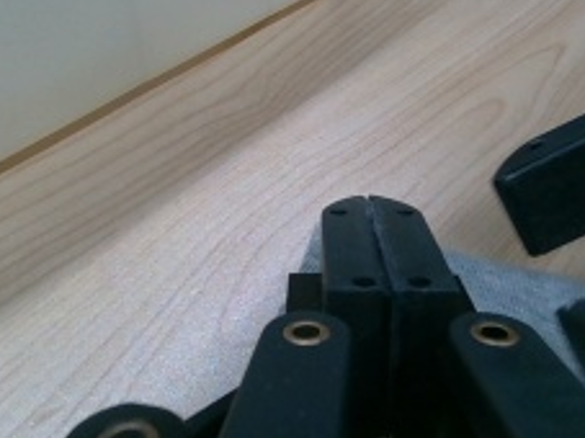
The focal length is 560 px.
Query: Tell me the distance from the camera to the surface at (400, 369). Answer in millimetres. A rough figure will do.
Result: 79 mm
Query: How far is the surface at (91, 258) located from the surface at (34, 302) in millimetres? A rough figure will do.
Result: 16 mm
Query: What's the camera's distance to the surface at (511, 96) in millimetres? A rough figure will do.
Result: 188 mm
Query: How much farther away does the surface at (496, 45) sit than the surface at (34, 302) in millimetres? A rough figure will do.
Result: 76 mm
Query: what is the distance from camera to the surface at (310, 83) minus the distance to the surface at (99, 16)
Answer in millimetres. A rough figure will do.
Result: 40 mm
